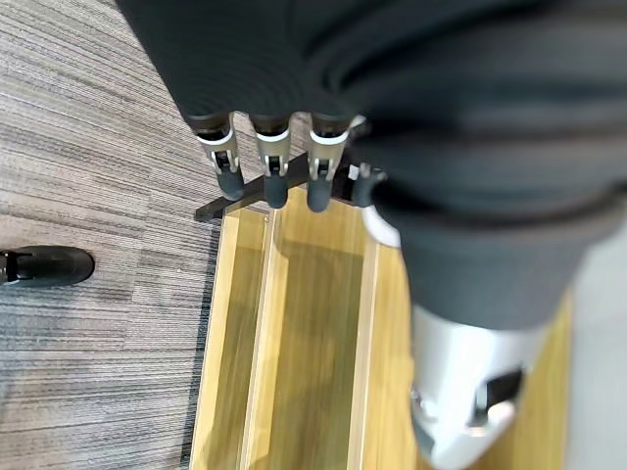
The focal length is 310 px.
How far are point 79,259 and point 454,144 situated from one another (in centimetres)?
60.9

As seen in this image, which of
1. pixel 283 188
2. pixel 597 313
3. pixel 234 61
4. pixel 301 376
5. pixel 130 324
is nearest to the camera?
pixel 234 61

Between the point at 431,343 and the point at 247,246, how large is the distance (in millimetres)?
540

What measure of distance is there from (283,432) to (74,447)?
375 mm

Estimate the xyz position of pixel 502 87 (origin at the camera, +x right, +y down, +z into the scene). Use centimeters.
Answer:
(2.4, -2.2, 4.1)

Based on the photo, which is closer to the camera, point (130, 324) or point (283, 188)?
point (283, 188)

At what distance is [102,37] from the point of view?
0.536 metres

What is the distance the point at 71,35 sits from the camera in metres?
0.510

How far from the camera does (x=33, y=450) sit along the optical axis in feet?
1.542

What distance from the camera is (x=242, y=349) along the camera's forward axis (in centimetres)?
56.8

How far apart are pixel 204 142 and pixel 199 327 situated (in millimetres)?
564

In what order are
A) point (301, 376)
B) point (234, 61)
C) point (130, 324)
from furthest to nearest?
point (130, 324), point (301, 376), point (234, 61)

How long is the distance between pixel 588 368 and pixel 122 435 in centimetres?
70.3

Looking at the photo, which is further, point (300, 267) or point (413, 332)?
point (300, 267)

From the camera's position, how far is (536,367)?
12.78 inches

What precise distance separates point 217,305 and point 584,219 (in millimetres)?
570

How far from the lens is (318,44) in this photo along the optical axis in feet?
0.168

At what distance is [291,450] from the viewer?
422 mm

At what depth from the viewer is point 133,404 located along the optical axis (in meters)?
0.555

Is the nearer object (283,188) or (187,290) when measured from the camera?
(283,188)

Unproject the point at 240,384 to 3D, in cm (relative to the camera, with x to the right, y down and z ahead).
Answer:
(-14.6, 23.9, 56.3)

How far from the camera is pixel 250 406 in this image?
400mm

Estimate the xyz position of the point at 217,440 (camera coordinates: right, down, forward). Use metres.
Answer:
(-0.181, 0.329, 0.543)
